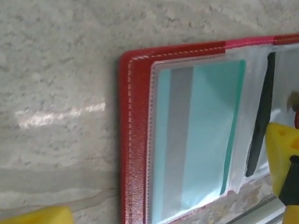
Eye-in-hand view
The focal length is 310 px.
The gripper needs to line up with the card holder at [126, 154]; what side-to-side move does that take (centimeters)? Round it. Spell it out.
Two centimetres to the left
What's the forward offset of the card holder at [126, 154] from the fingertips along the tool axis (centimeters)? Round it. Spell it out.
Five centimetres
